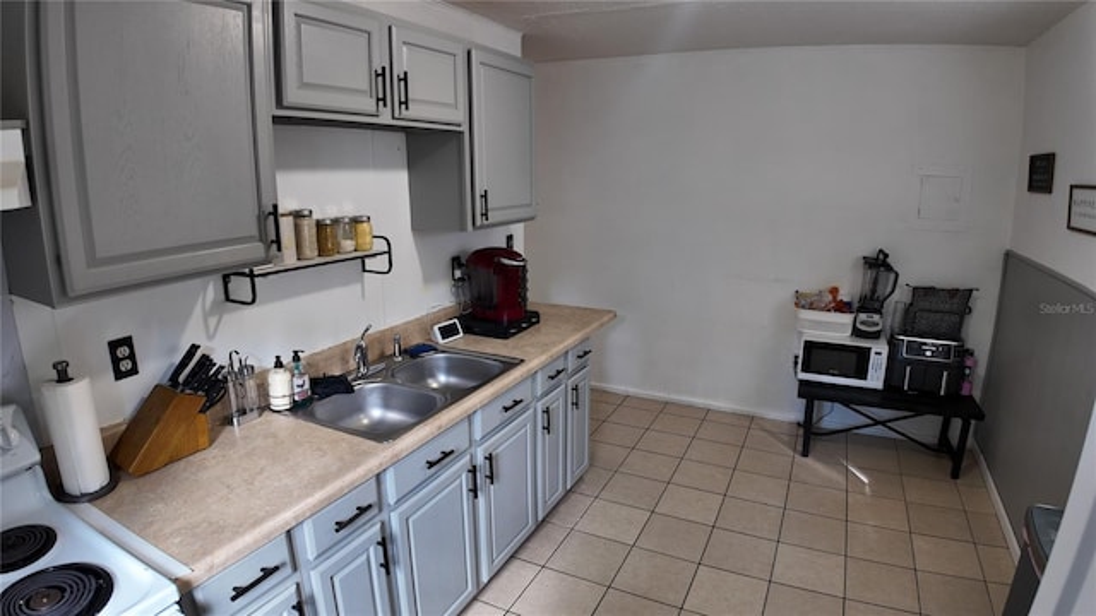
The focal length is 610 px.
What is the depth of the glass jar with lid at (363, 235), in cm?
221.7
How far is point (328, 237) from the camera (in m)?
2.078
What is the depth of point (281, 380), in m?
1.950
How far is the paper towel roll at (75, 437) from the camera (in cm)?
141.0
